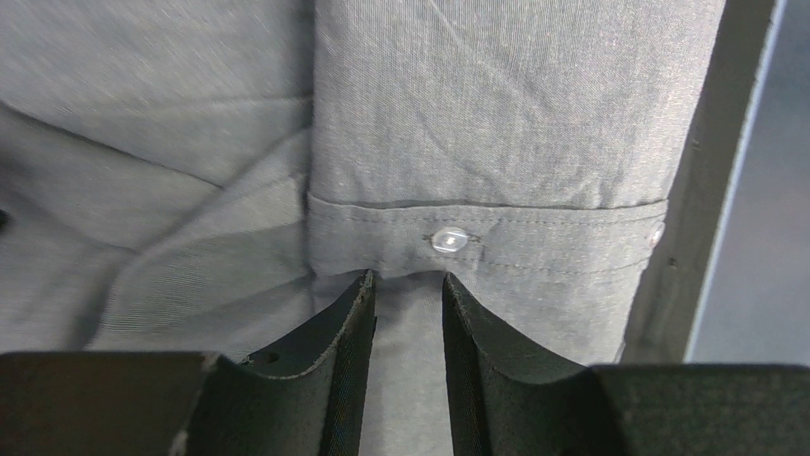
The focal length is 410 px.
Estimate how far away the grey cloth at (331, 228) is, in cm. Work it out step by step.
Real size ≈ 20.7 cm
Endpoints: (9, 228), (654, 228)
Apparent size = 654 − 9 = 645 px
Distance = focal length × real size ÷ apparent size = 410 × 20.7 ÷ 645 = 13.2 cm
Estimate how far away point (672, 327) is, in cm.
30.4
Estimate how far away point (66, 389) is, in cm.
3.2
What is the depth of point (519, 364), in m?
0.07
